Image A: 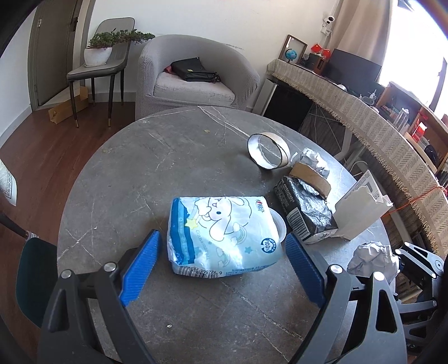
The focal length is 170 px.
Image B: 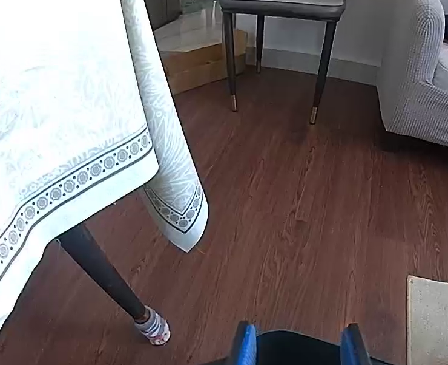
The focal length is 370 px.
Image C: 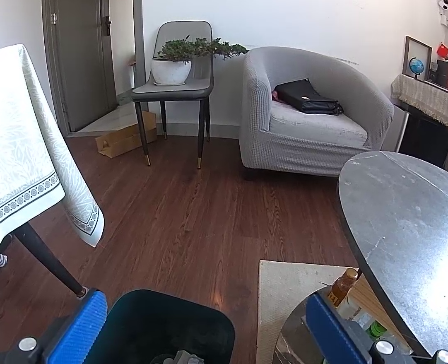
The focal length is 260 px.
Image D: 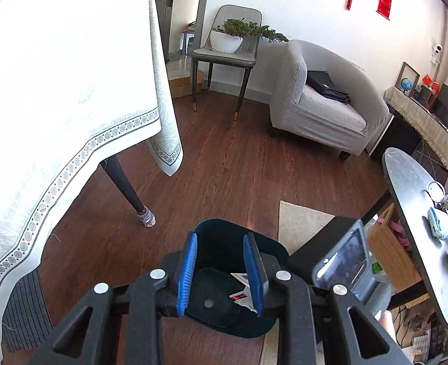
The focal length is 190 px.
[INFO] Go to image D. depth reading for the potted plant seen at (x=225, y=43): 1.02 metres
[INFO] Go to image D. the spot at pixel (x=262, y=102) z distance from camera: 1.61 metres
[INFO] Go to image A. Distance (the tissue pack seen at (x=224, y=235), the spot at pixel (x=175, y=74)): 1.22 metres
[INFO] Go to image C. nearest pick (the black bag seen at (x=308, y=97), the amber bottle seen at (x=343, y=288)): The amber bottle
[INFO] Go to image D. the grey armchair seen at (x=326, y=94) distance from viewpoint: 1.01 metres
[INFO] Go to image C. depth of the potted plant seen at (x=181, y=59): 1.17 metres
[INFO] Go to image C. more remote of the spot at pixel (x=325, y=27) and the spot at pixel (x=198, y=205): The spot at pixel (x=325, y=27)
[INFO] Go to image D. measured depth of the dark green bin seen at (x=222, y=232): 0.44 metres
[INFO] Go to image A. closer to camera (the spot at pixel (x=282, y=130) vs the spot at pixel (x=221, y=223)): The spot at pixel (x=221, y=223)
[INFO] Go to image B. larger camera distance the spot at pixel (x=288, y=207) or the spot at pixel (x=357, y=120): The spot at pixel (x=357, y=120)
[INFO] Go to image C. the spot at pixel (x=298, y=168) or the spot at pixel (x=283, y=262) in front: The spot at pixel (x=283, y=262)
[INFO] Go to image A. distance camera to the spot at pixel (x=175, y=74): 0.97 metres
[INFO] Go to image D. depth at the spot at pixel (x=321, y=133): 1.03 metres
